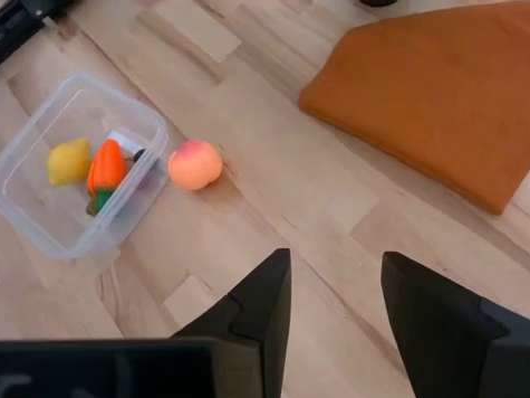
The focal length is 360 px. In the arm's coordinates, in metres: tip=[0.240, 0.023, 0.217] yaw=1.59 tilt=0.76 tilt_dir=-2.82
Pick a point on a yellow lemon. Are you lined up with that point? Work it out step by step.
Yellow lemon: pixel (68, 159)
Where the gripper would land, going straight down: (382, 314)
Offset right in the image ≈ -0.330 m
Offset up in the image ≈ 0.169 m
Image right, in the arm's axes = (cos(yaw), sin(yaw)) = (cos(1.59), sin(1.59)) = (-0.019, 1.000)
Image up, in the arm's axes = (-sin(yaw), cos(yaw)) = (-1.000, -0.019)
Move = offset right · image right + offset up · image up = -0.330 · (-0.019, 1.000) + 0.169 · (-1.000, -0.019) = (-0.163, -0.333) m
Target = tip + move = (0.240, 0.023) + (-0.163, -0.333) = (0.077, -0.310) m
Length of the move = √((-0.163)² + (-0.333)²) = 0.371 m
Lined up (within 0.02 m)? 0.371 ≥ 0.02, so no
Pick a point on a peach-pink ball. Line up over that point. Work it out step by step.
Peach-pink ball: pixel (195, 163)
Where the gripper would land, going straight down: (382, 314)
Offset right in the image ≈ -0.167 m
Offset up in the image ≈ 0.143 m
Image right, in the arm's axes = (cos(yaw), sin(yaw)) = (cos(1.59), sin(1.59)) = (-0.019, 1.000)
Image up, in the arm's axes = (-sin(yaw), cos(yaw)) = (-1.000, -0.019)
Move = offset right · image right + offset up · image up = -0.167 · (-0.019, 1.000) + 0.143 · (-1.000, -0.019) = (-0.140, -0.170) m
Target = tip + move = (0.240, 0.023) + (-0.140, -0.170) = (0.100, -0.147) m
Length of the move = √((-0.140)² + (-0.170)²) = 0.220 m
Lined up before the move (within 0.02 m)? 0.220 ≥ 0.02, so no
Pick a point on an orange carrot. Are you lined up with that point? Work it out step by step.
Orange carrot: pixel (105, 167)
Where the gripper would land, going straight down: (382, 314)
Offset right in the image ≈ -0.274 m
Offset up in the image ≈ 0.151 m
Image right, in the arm's axes = (cos(yaw), sin(yaw)) = (cos(1.59), sin(1.59)) = (-0.019, 1.000)
Image up, in the arm's axes = (-sin(yaw), cos(yaw)) = (-1.000, -0.019)
Move = offset right · image right + offset up · image up = -0.274 · (-0.019, 1.000) + 0.151 · (-1.000, -0.019) = (-0.146, -0.277) m
Target = tip + move = (0.240, 0.023) + (-0.146, -0.277) = (0.094, -0.254) m
Length of the move = √((-0.146)² + (-0.277)²) = 0.313 m
Lined up (within 0.02 m)? 0.313 ≥ 0.02, so no
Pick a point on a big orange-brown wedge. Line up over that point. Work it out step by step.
Big orange-brown wedge: pixel (466, 89)
Where the gripper would land, going straight down: (382, 314)
Offset right in the image ≈ 0.100 m
Offset up in the image ≈ 0.214 m
Image right, in the arm's axes = (cos(yaw), sin(yaw)) = (cos(1.59), sin(1.59)) = (-0.019, 1.000)
Image up, in the arm's axes = (-sin(yaw), cos(yaw)) = (-1.000, -0.019)
Move = offset right · image right + offset up · image up = 0.100 · (-0.019, 1.000) + 0.214 · (-1.000, -0.019) = (-0.216, 0.096) m
Target = tip + move = (0.240, 0.023) + (-0.216, 0.096) = (0.024, 0.119) m
Length of the move = √((-0.216)² + 0.096²) = 0.236 m
Lined up before the move (within 0.02 m)? 0.236 ≥ 0.02, so no
